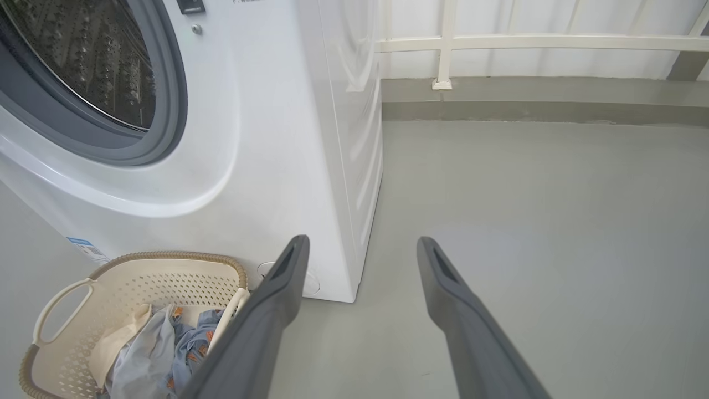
How far does the spot at 73,116 lie from the point of view of this shot (mm)? Answer in a sentence.
The spot at 73,116 sits 372 millimetres from the camera.

Tell me how much more distant the spot at 455,77 is than the spot at 86,333. Report lengths in mm. Answer in a sentence.
How much farther the spot at 455,77 is than the spot at 86,333 from the camera: 649 millimetres.

Give the depth of the spot at 148,205 relative to the camera. Report lengths in mm. Answer in a sentence.
The z-distance from the camera to the spot at 148,205 is 400 millimetres.

How much distance lies between the spot at 455,77 and the spot at 73,116, point to point (mm)? Answer in a sentence.
distance from the spot at 455,77 to the spot at 73,116 is roughly 1104 millimetres

How far does the camera sit from the spot at 586,344 (mm)? Answer in a sentence.
Measured from the camera, the spot at 586,344 is 388 millimetres away.

Measure the straight-line distance from the spot at 600,348 to the spot at 586,344. Report lengths in mm. Answer in a sentence.
From the spot at 600,348 to the spot at 586,344 it is 19 millimetres.

Estimate the distance from the camera to the spot at 546,331. Report lengths in mm. Answer in a sentence.
The depth at the spot at 546,331 is 411 millimetres.

Tell me the distance between the camera and the spot at 600,348. Report lengths in mm. Answer in a sentence.
In camera coordinates, the spot at 600,348 has a depth of 381 millimetres.

